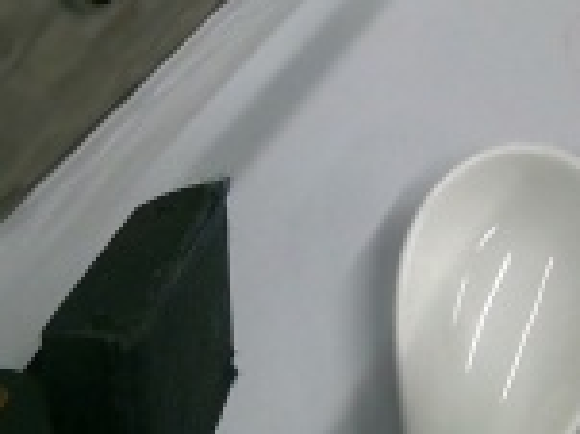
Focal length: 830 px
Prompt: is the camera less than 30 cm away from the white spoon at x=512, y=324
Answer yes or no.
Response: Yes

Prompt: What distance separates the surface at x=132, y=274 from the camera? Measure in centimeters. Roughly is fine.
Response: 8 cm

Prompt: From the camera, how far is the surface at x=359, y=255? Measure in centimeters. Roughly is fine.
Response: 16 cm

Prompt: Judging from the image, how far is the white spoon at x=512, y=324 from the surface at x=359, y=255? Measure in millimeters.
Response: 33 mm

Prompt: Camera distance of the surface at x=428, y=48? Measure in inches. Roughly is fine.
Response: 8 in

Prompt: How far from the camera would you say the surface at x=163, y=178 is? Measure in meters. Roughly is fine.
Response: 0.17 m

